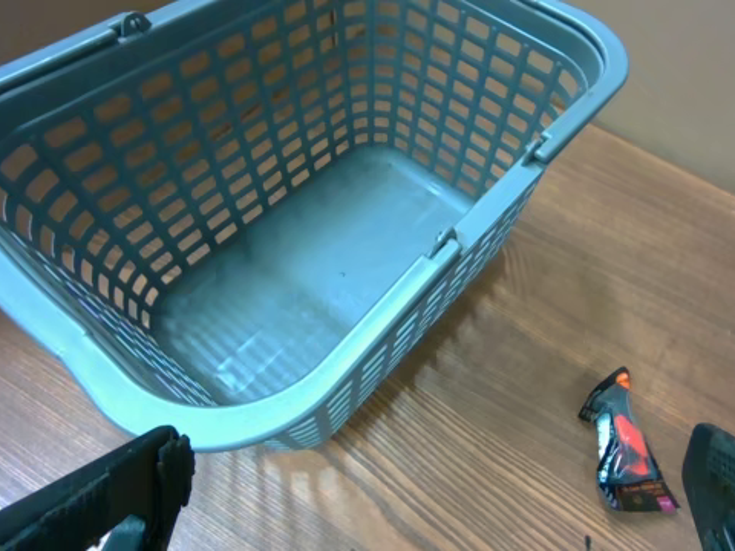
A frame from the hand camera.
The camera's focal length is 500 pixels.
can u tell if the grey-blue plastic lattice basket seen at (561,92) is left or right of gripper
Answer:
From what I can see, right.
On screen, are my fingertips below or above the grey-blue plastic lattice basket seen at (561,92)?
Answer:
In the image, the fingertips are below the grey-blue plastic lattice basket seen at (561,92).
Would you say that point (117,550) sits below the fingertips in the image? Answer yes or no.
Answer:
Yes.
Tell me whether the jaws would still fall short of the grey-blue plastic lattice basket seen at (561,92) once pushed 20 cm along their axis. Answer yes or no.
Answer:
yes
